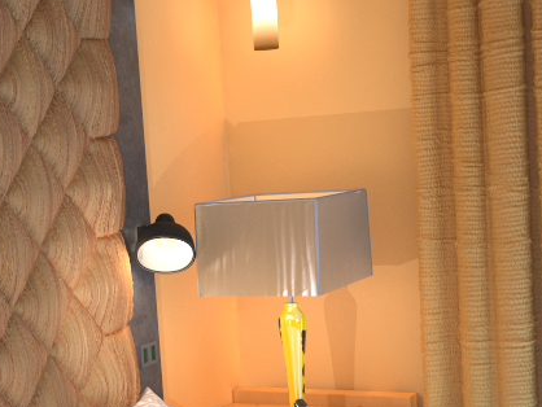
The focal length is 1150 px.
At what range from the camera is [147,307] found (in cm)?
367

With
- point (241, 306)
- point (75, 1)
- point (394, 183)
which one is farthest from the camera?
point (241, 306)

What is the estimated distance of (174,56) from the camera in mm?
4020

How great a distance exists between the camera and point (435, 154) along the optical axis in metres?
3.87

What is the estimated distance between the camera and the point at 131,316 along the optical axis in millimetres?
3544

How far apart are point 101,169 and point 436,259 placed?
1.20 metres

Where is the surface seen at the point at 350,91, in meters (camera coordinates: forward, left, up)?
(4.16, -0.28, 0.40)

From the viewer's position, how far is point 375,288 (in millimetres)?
4167

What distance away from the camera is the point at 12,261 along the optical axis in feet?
9.67

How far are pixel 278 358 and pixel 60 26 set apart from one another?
5.53ft

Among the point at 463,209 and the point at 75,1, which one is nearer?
the point at 75,1

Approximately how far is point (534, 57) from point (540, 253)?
623mm

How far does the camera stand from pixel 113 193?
3.41 meters

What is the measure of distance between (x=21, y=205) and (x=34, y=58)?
1.32 ft

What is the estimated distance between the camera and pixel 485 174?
380 cm

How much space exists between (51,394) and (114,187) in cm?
67

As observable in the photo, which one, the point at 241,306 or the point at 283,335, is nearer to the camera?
the point at 283,335

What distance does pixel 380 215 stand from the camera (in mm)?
4142

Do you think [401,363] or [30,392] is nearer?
[30,392]

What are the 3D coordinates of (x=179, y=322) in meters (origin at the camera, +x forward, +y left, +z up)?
(3.97, 0.32, -0.41)

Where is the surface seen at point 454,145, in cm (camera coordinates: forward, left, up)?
(380, -59, 18)

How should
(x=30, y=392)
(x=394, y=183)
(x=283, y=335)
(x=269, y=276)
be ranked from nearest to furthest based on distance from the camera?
(x=30, y=392) → (x=269, y=276) → (x=283, y=335) → (x=394, y=183)

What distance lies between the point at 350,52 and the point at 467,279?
0.92m
